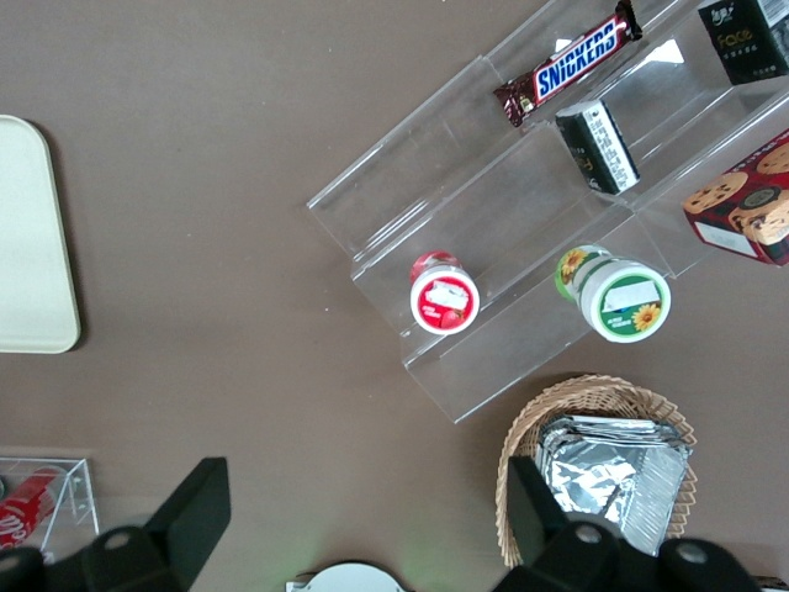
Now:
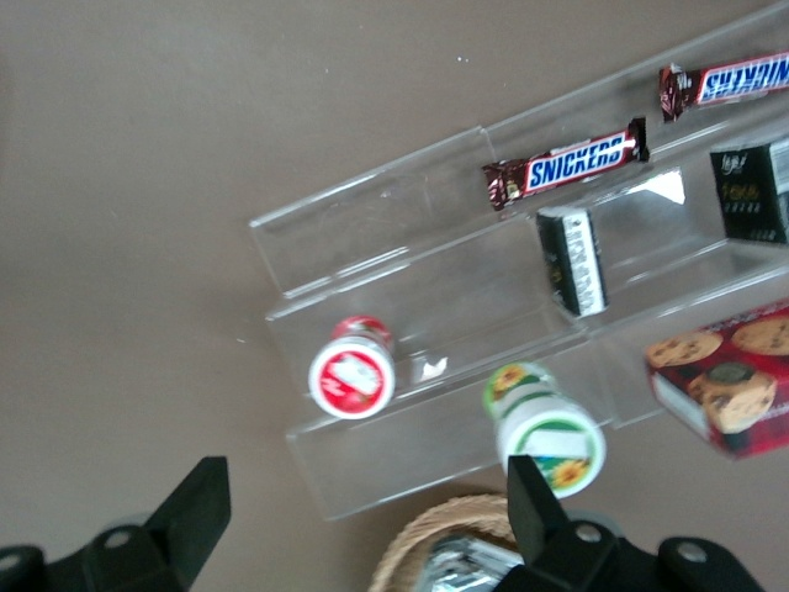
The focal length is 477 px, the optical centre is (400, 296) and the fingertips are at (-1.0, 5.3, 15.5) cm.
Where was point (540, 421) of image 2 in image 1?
[612, 281]
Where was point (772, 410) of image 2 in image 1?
out of view
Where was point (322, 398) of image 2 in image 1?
[426, 324]
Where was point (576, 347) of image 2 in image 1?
[621, 224]
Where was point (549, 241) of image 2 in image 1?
[574, 137]
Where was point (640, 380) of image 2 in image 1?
[684, 230]
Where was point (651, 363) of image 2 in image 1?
[691, 211]
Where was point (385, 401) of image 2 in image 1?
[476, 311]
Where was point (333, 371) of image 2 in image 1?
[429, 299]
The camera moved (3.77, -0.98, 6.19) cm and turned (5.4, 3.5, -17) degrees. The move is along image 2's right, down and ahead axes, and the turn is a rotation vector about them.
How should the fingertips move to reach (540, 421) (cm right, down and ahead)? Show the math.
Same point in image 1: (612, 281)
Lens distortion: small
Without the rotation = (612, 281) rotated by (-5.4, -3.5, 17) degrees = (568, 383)
Parallax in y = 383 - 421 = -38 px
Pixels from centre = 383 - 296 = 87 px
Depth = (focal length * move down - pixels from centre * move ahead) / parallax = (477 * (-0.98) - 87 * 6.19) / (-38) = (-467.46 - 538.53) / (-38) = -1005.99 / (-38) = 26.5 cm
Right of the camera = (x - centre x) * depth / focal length = (540 - 400) * 26.5 / 477 = 7.8 cm
Down from the camera = (y - centre y) * depth / focal length = (421 - 296) * 26.5 / 477 = 6.9 cm
Offset = (right, down, depth) - fingertips = (7.8, 6.9, 26.5) - (-1.0, 5.3, 15.5) = (8.8, 1.6, 11.0) cm
Between the fingers? no
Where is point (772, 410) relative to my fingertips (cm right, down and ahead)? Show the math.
Same point in image 1: out of view, so can't triangulate
Estimated depth ~ 25.5 cm
Right of the camera ~ 20.2 cm
Down from the camera ~ 6.2 cm
Offset = (right, down, depth) - fingertips = (20.2, 6.2, 25.5) - (-1.0, 5.3, 15.5) = (21.2, 0.9, 10.0) cm
Between the fingers? no
